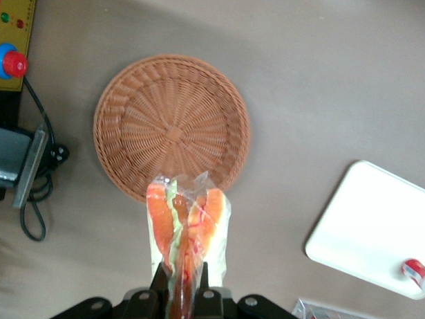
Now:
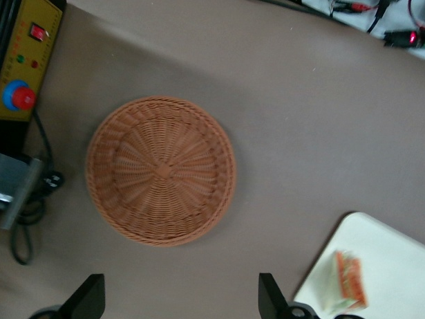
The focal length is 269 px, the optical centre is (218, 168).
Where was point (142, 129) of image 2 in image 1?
[148, 91]
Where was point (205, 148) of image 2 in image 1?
[215, 108]
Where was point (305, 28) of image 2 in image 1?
out of view
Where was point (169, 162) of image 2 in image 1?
[179, 124]
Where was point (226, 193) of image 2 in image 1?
[241, 152]
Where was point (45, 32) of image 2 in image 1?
out of view
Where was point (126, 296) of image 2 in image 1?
[145, 261]
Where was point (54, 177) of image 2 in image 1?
[59, 150]
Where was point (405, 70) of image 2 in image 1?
[411, 14]
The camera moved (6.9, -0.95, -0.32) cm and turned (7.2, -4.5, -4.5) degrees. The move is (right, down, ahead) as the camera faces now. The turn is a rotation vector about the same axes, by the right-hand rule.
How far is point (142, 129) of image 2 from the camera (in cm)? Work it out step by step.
Same point in image 1: (148, 91)
Lens distortion: small
Corrected for the turn = (148, 91) rotated by (-7.2, 4.5, 4.5) degrees = (176, 123)
Parallax in x = 176 - 142 = 34 px
Pixels from centre = 176 - 218 = -42 px
Depth = (focal length * move right - pixels from centre * move ahead) / parallax = (269 * 6.9 - (-42) * (-0.32)) / 34 = (1856.1 - 13.44) / 34 = 1842.66 / 34 = 54.2 cm
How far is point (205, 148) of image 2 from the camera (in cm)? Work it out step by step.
Same point in image 1: (215, 108)
Lens distortion: small
Corrected for the turn = (215, 108) rotated by (-7.2, 4.5, 4.5) degrees = (239, 143)
Parallax in x = 239 - 205 = 34 px
Pixels from centre = 239 - 218 = 21 px
Depth = (focal length * move right - pixels from centre * move ahead) / parallax = (269 * 6.9 - 21 * (-0.32)) / 34 = (1856.1 - (-6.72)) / 34 = 1862.82 / 34 = 54.8 cm
